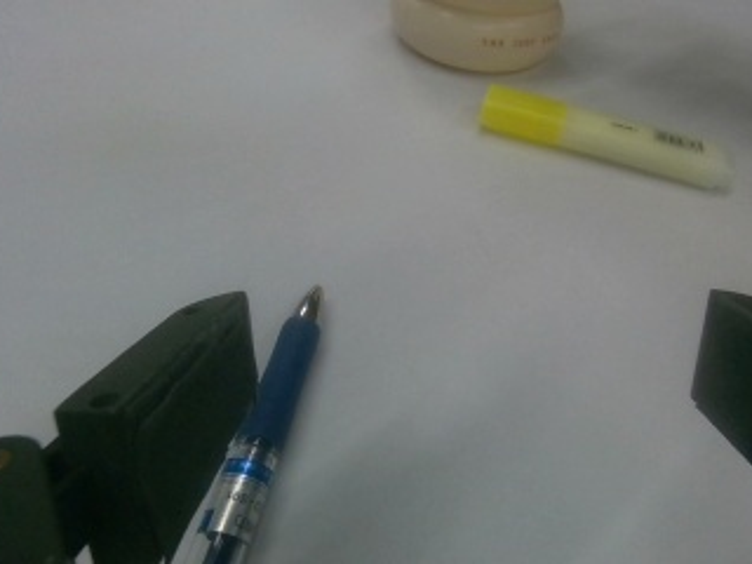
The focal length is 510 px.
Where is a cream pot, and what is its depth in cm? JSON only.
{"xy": [480, 27], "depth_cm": 26.7}
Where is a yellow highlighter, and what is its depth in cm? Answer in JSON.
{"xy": [607, 137], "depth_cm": 23.7}
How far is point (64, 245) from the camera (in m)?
0.173
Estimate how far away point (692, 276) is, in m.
0.200
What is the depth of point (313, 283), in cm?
17.5
